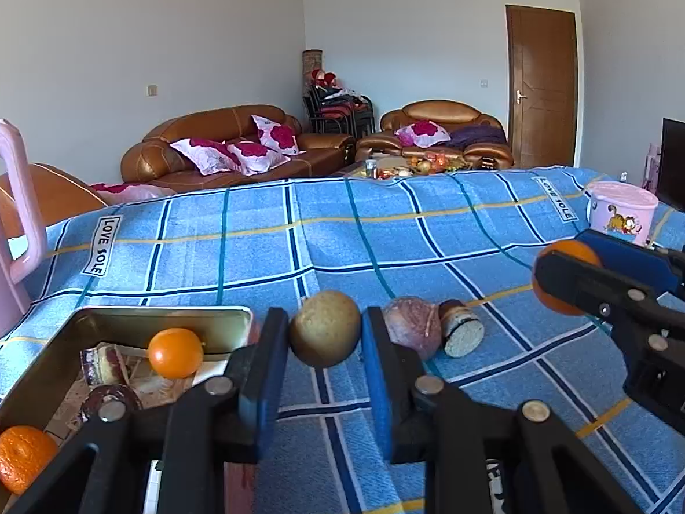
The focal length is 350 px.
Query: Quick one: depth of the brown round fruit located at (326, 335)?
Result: ~11.0 centimetres
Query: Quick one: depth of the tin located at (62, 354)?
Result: ~19.2 centimetres
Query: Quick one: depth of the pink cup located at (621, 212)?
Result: ~30.1 centimetres
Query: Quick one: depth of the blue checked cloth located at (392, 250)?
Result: ~37.3 centimetres
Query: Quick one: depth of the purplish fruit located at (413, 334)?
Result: ~20.9 centimetres
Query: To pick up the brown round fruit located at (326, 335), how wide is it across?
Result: ~2.2 centimetres
